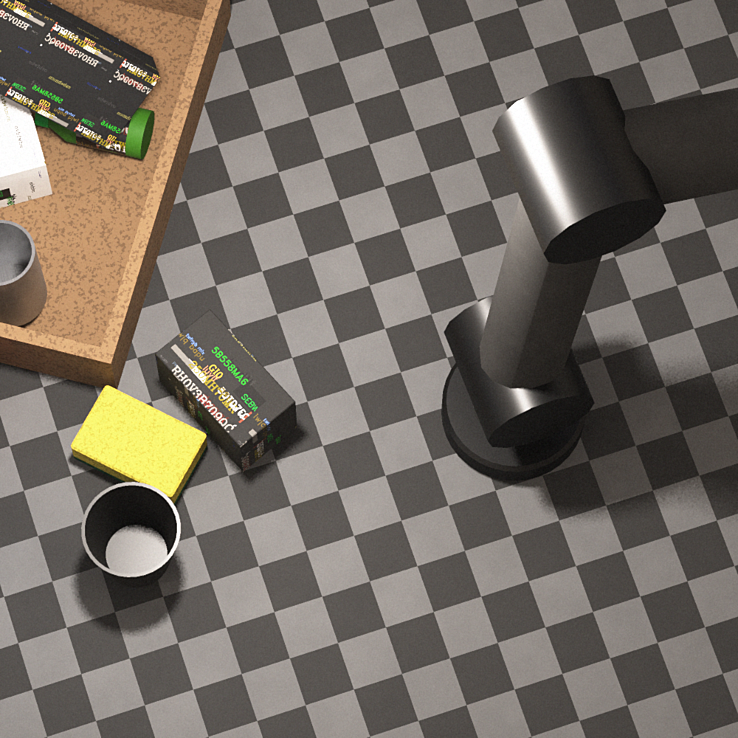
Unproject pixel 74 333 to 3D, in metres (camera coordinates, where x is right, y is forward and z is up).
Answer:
(-0.275, 3.101, 0.033)

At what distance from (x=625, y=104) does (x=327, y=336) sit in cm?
37.2

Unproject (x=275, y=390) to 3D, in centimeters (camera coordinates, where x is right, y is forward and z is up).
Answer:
(-8.5, 300.7, -1.9)

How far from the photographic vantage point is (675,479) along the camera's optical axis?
3056mm

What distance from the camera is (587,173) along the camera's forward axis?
251.4 cm

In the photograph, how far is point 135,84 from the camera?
10.043 feet

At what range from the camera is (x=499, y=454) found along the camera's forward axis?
119.18 inches

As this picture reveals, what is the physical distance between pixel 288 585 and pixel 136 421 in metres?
0.206

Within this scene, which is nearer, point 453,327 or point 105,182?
point 453,327

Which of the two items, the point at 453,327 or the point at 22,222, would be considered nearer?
the point at 453,327

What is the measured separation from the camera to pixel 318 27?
3.212 m

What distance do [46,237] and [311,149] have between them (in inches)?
10.52

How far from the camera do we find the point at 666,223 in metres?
3.143

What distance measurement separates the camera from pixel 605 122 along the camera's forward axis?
253.5 cm

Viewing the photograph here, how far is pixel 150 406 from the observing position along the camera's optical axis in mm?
3047

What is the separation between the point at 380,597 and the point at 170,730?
0.225 m
